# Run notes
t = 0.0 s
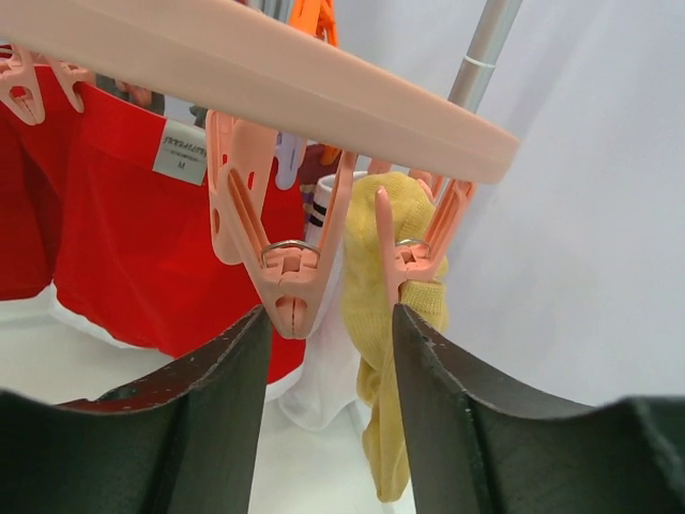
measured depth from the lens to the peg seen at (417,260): 162 millimeters
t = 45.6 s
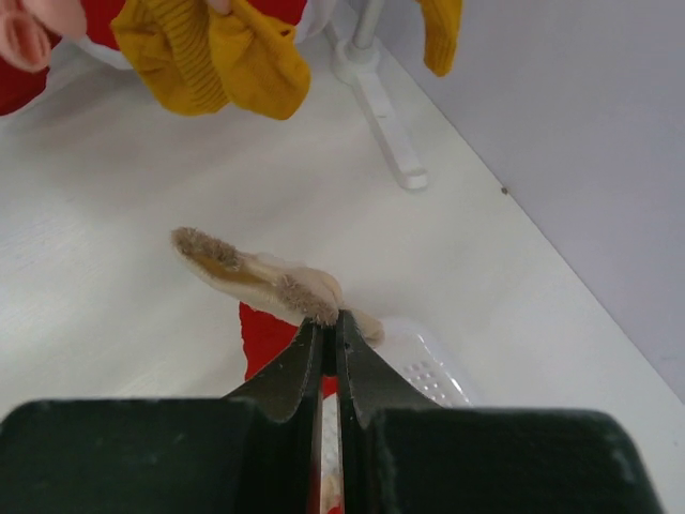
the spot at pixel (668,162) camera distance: 383 millimeters
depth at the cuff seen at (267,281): 137 millimeters
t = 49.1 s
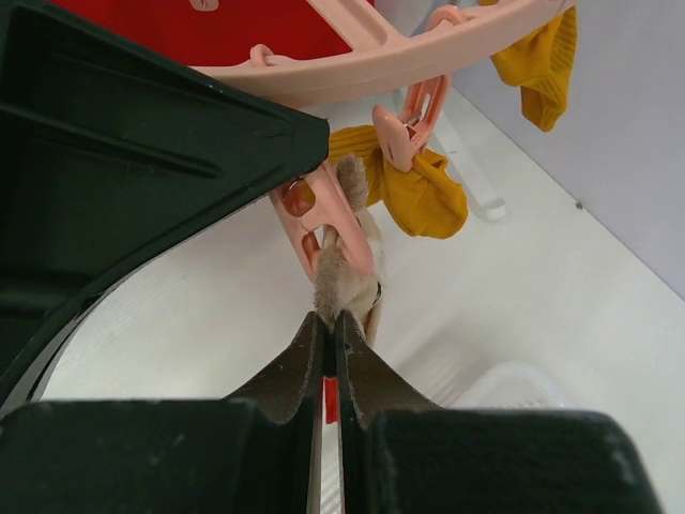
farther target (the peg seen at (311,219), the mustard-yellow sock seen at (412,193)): the mustard-yellow sock
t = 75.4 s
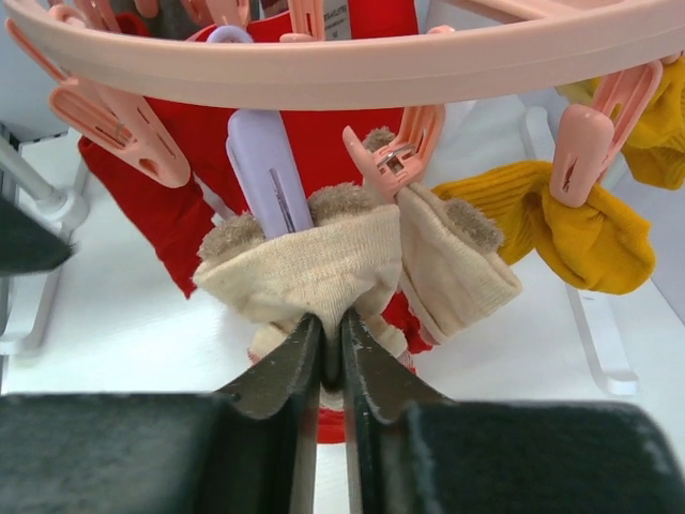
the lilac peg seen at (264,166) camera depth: 117 millimeters
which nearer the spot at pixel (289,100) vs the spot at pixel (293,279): the spot at pixel (289,100)
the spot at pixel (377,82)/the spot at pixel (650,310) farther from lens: the spot at pixel (650,310)
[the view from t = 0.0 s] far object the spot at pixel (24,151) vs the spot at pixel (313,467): the spot at pixel (313,467)
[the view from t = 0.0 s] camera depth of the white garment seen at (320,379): 395 millimeters
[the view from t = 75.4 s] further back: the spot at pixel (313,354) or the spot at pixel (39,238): the spot at pixel (39,238)
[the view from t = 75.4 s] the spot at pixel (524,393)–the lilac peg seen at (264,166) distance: 394 millimeters
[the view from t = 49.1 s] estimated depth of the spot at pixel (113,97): 99 millimeters
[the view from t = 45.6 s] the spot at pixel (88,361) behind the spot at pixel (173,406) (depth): 342 millimeters
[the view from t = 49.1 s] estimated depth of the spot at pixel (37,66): 92 millimeters
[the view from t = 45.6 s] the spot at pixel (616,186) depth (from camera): 434 millimeters
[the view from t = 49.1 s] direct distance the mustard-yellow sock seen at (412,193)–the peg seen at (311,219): 78 millimeters
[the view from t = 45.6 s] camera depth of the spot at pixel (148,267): 410 millimeters
